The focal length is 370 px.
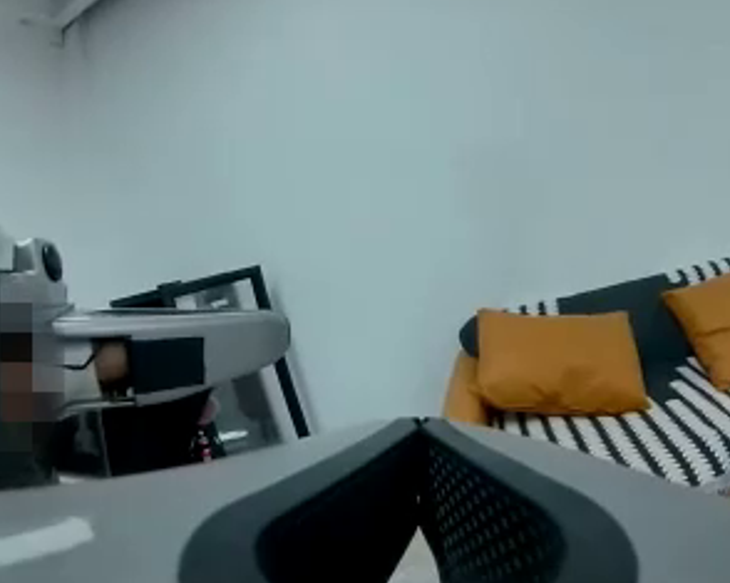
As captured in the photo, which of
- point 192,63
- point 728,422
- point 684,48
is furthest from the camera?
point 192,63

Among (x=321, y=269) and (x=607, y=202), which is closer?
(x=607, y=202)

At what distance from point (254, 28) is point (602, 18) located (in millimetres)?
1443

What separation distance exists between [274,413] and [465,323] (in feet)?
2.960

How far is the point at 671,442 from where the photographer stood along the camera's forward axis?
28.78 inches

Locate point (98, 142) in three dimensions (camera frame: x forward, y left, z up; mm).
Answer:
(1887, 1558, 801)

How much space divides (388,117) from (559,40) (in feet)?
2.320

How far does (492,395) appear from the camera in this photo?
3.346 feet

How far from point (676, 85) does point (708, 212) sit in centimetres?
49.1

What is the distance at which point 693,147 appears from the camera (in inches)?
38.44

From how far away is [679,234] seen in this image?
1068 millimetres

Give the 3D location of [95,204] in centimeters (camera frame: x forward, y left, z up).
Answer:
(198.0, 158.1, 46.3)

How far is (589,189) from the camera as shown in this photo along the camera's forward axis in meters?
1.151

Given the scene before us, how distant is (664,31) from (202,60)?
1979 mm

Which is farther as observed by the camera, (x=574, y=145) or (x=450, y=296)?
(x=450, y=296)

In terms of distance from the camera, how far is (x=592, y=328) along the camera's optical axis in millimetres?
1069

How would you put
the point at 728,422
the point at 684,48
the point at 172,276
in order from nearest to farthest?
the point at 728,422
the point at 684,48
the point at 172,276

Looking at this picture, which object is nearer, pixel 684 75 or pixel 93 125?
pixel 684 75

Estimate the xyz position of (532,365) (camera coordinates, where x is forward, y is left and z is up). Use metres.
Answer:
(1.012, -0.476, -0.224)

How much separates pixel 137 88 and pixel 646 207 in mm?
2438

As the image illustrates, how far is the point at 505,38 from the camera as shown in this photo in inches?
44.13

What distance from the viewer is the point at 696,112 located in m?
0.941

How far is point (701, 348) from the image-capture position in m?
0.901
